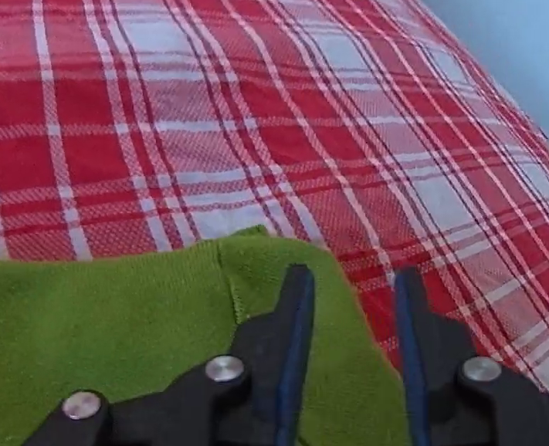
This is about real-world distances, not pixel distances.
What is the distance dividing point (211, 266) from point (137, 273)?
0.097 feet

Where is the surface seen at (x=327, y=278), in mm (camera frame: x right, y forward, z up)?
(22, 199, -24)

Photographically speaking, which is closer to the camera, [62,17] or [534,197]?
[62,17]

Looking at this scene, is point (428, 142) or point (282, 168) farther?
point (428, 142)

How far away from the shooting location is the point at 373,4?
50.6cm

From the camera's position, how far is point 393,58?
43.7 centimetres

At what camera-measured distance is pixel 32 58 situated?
0.262m

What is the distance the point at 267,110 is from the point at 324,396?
21.6 centimetres

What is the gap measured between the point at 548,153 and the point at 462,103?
0.155 m

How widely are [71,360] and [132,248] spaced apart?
0.301 ft

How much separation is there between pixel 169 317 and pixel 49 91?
0.561 ft

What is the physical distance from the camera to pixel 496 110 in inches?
19.28

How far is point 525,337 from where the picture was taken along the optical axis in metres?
0.290

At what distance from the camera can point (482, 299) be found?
11.71 inches

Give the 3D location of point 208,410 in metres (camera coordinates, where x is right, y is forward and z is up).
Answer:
(-0.011, 0.072, -0.030)

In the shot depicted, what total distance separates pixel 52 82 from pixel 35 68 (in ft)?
0.058

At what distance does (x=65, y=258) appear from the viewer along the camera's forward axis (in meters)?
0.210

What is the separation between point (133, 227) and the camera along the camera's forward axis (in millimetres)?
235

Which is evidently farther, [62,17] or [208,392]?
[62,17]

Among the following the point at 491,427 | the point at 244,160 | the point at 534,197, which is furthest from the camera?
the point at 534,197

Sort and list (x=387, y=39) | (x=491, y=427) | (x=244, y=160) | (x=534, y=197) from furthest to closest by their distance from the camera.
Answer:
(x=387, y=39)
(x=534, y=197)
(x=244, y=160)
(x=491, y=427)

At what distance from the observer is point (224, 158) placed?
0.928 ft

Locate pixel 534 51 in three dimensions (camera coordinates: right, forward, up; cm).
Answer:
(77.8, 119.8, 50.9)
